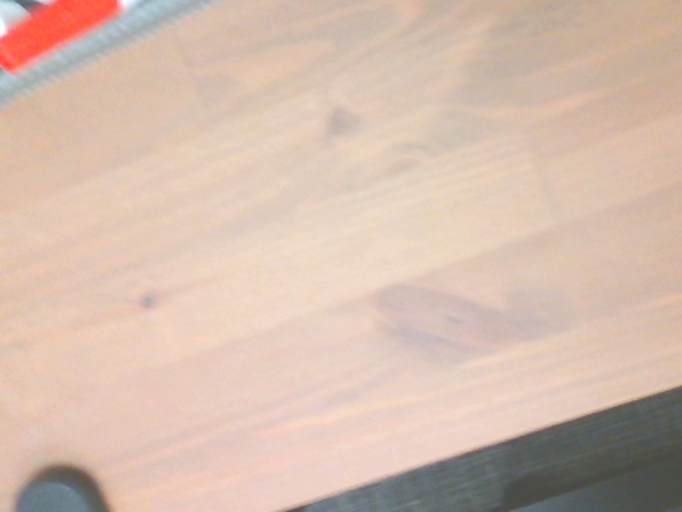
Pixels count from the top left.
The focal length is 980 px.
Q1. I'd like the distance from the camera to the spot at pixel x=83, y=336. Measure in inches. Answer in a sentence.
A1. Measured from the camera, the spot at pixel x=83, y=336 is 17.5 in away.

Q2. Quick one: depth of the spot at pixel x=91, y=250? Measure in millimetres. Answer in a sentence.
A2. Measured from the camera, the spot at pixel x=91, y=250 is 432 mm away.

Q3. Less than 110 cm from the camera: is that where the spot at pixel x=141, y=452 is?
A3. Yes

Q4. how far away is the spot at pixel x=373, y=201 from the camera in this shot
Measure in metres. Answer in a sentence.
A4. The estimated depth of the spot at pixel x=373, y=201 from the camera is 0.411 m.

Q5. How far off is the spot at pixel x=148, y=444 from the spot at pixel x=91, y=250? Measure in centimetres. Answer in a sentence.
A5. The Euclidean distance from the spot at pixel x=91, y=250 to the spot at pixel x=148, y=444 measures 9.4 cm.

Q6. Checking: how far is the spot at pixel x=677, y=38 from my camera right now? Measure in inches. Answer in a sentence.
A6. From where the picture was taken, the spot at pixel x=677, y=38 is about 14.8 in away.

